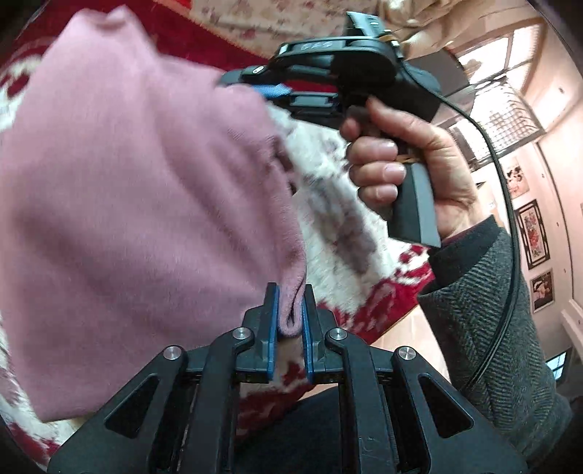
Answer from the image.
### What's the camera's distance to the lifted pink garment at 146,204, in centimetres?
10.7 centimetres

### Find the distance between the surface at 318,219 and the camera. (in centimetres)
25.8 centimetres

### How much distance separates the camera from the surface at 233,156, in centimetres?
13.9 centimetres

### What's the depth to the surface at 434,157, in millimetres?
136 millimetres

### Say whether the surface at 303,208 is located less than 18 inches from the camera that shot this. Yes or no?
yes

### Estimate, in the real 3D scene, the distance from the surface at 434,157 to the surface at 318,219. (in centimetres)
14.9 centimetres

